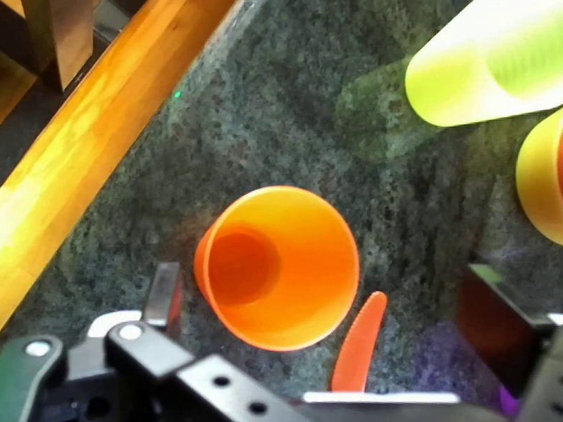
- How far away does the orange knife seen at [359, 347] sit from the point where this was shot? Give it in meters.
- Somewhere near 0.343 meters.
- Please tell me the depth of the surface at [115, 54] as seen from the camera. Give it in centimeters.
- Somewhere near 120.5 centimeters.
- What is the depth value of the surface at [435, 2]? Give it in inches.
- 15.3 inches, roughly.
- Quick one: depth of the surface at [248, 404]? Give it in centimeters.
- 8.5 centimeters or so.
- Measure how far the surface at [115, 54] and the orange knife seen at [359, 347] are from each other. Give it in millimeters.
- Straight line: 1075 millimeters.
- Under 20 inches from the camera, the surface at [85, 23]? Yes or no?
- No
